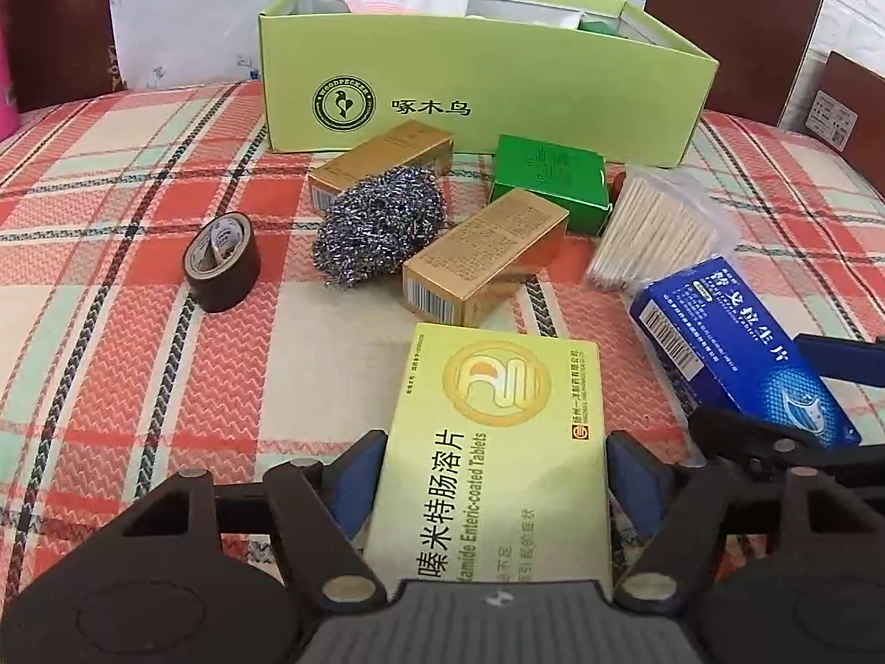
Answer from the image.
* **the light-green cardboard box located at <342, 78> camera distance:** 0.249 m
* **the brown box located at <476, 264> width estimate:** 0.036 m
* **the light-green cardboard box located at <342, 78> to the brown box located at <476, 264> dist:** 0.143 m
